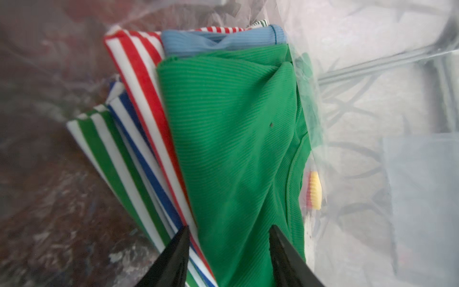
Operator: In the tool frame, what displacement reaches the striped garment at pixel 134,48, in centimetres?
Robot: The fingertips will meet the striped garment at pixel 134,48 after a gripper-frame move of 4cm left, 9cm up and 1cm forward.
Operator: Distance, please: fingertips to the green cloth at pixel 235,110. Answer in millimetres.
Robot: The fingertips are 68mm from the green cloth at pixel 235,110.
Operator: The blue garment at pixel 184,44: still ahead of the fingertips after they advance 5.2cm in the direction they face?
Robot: No.
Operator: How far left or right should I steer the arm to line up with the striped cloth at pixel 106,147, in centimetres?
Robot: Approximately 6cm left.
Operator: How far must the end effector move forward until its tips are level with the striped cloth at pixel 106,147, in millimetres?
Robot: 6mm from the fingertips.
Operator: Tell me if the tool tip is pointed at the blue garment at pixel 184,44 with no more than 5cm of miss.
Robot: No.
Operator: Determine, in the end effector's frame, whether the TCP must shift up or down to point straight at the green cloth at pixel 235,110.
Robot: In gripper coordinates, pointing straight at the green cloth at pixel 235,110 requires the gripper to move up.
